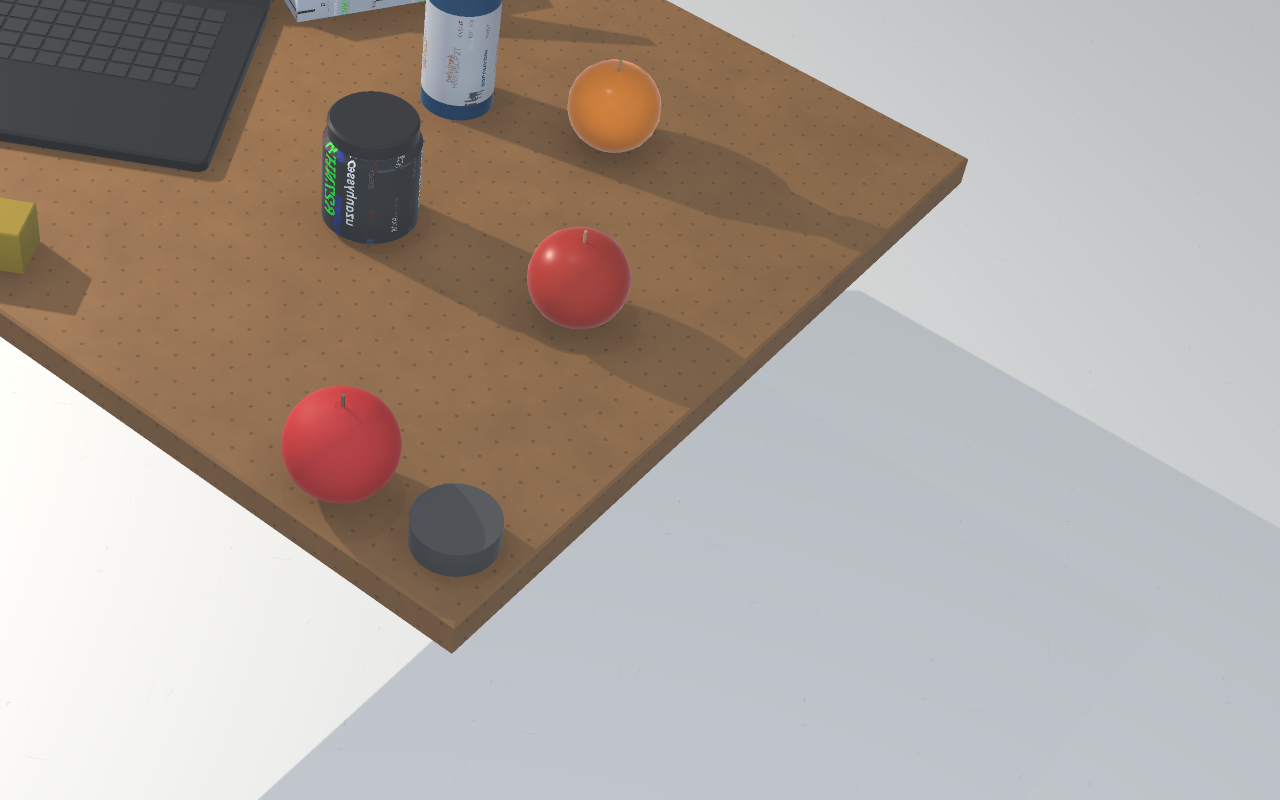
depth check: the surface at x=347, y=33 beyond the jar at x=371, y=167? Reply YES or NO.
YES
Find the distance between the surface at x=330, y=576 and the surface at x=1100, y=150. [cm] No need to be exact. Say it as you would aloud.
One hundred forty-one centimetres
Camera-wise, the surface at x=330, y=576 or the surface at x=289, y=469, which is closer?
The surface at x=289, y=469
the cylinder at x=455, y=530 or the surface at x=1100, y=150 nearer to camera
The cylinder at x=455, y=530
